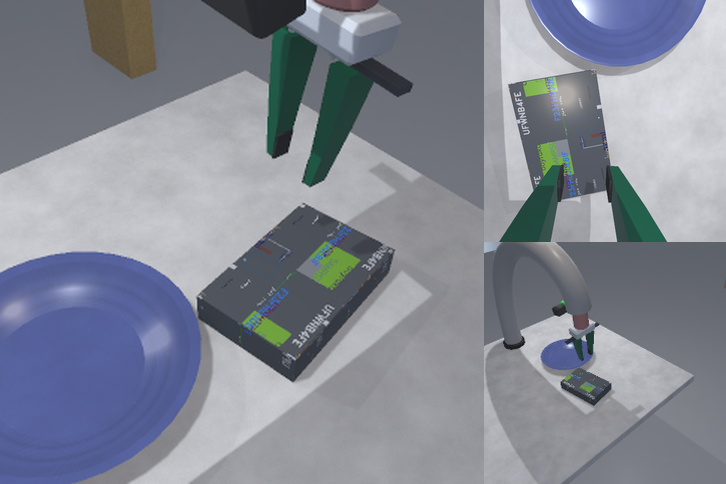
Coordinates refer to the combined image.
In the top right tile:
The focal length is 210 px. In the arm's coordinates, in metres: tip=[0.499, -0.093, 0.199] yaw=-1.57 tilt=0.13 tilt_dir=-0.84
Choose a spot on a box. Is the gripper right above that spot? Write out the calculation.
Box: pixel (563, 130)
Going straight down, the gripper lands at: (577, 138)
Gap right in the image ~ -0.016 m
Gap up in the image ~ 0.009 m
Image right, in the arm's axes = (cos(yaw), sin(yaw)) = (cos(-1.57), sin(-1.57)) = (0.001, -1.000)
Image up, in the arm's axes = (-sin(yaw), cos(yaw)) = (1.000, 0.001)
Move = gap right * image right + gap up * image up = -0.016 * (0.001, -1.000) + 0.009 * (1.000, 0.001) = (0.009, 0.016) m
Target = tip + move = (0.499, -0.093) + (0.009, 0.016) = (0.508, -0.077) m
Distance to move = sqrt(0.009**2 + 0.016**2) = 0.018 m
Lined up (within 0.02 m)? 0.018 < 0.02, so yes
